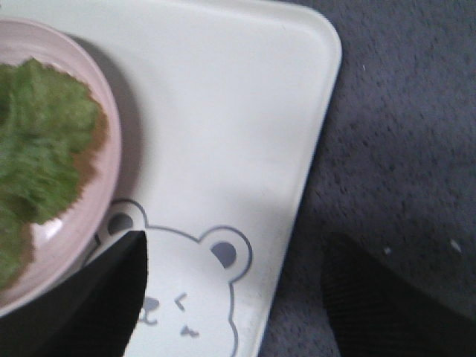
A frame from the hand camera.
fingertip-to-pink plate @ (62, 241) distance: 168 mm
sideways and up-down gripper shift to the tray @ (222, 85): left 9 mm and up 33 mm
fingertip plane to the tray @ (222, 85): 151 mm
